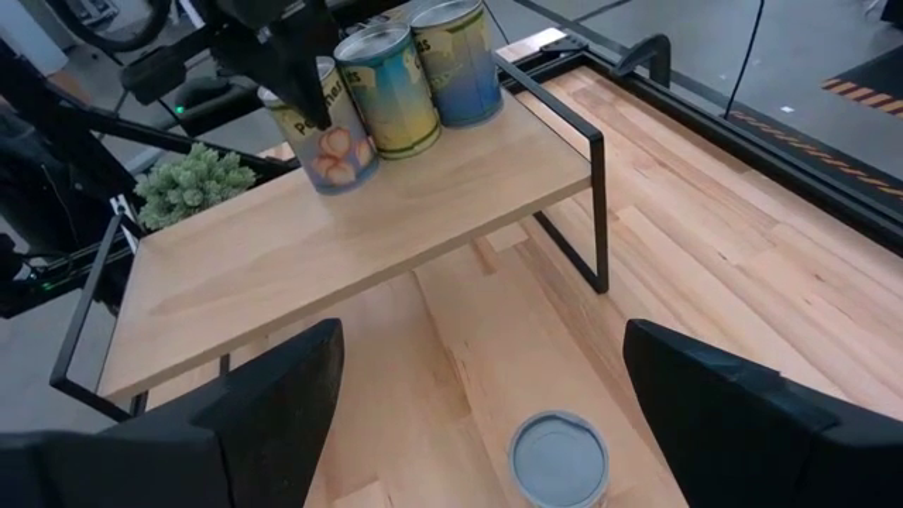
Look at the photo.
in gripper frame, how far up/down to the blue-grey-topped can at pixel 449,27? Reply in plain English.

The up/down move of the end effector in its own frame that lines it up with the blue-grey-topped can at pixel 449,27 is 3.9 in up.

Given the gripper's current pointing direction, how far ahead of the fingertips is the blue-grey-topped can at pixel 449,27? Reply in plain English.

Moving straight along its axis, the tool tip reaches the level of the blue-grey-topped can at pixel 449,27 after 12.1 in.

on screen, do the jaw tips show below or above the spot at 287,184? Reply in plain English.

In the photo, the jaw tips are below the spot at 287,184.

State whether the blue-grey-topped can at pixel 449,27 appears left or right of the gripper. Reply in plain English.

Relative to the gripper, the blue-grey-topped can at pixel 449,27 is on the left.

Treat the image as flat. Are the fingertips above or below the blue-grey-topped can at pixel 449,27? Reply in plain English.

In the image, the fingertips are below the blue-grey-topped can at pixel 449,27.

